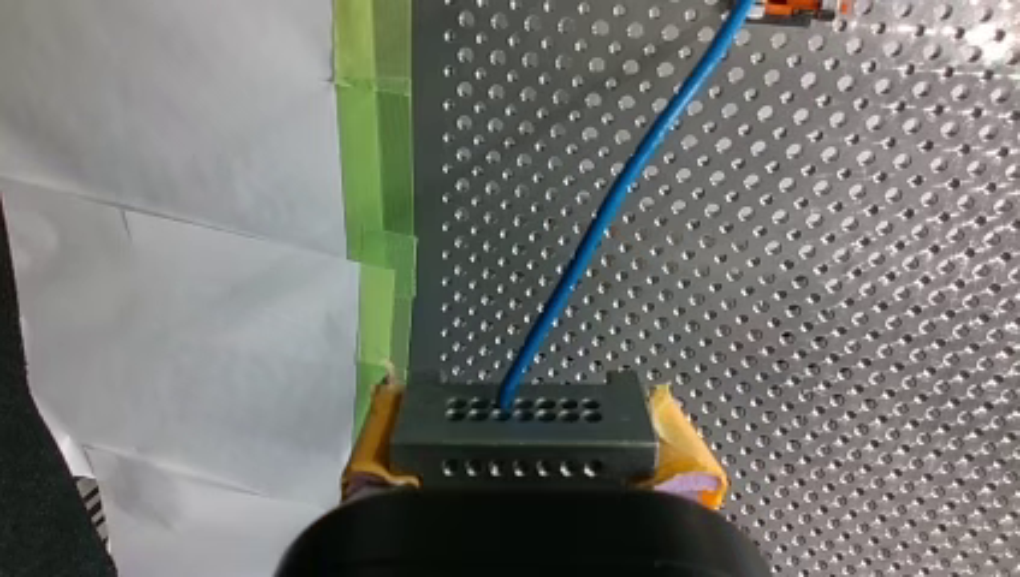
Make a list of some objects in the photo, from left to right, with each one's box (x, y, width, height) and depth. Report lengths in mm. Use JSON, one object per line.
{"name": "white paper sheet", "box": [0, 0, 346, 255], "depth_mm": 490}
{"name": "white paper sheet", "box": [0, 180, 358, 327], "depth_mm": 583}
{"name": "white paper sheet", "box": [89, 450, 233, 127], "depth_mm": 686}
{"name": "green tape", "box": [334, 0, 82, 430], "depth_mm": 448}

